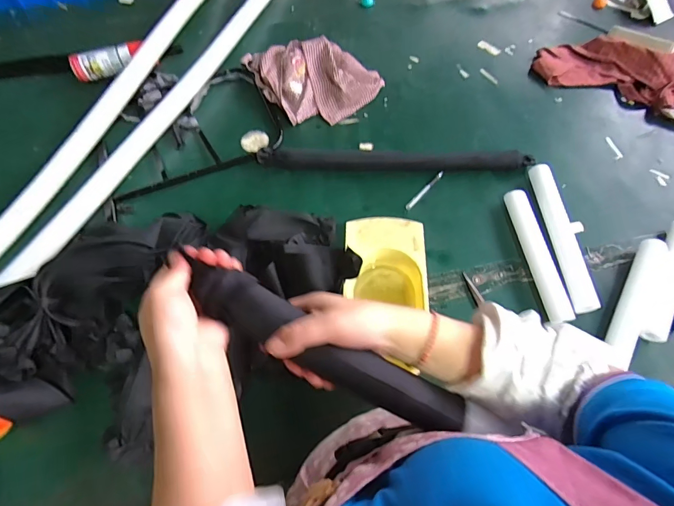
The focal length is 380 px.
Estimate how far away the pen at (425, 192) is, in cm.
87.1
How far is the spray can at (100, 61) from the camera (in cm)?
103.7
